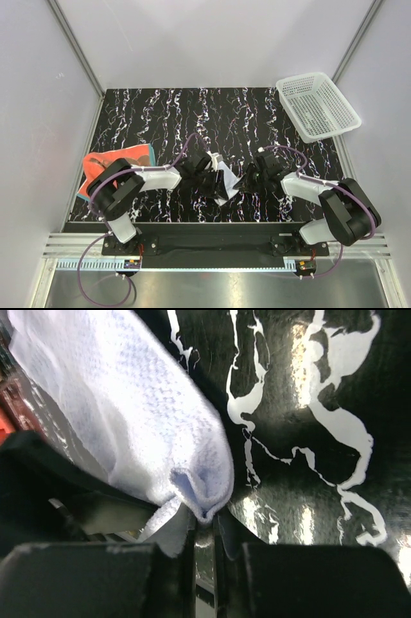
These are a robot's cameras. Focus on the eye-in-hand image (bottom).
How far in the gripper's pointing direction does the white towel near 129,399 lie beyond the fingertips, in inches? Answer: 2.0 inches more.
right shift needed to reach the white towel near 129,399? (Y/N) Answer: N.
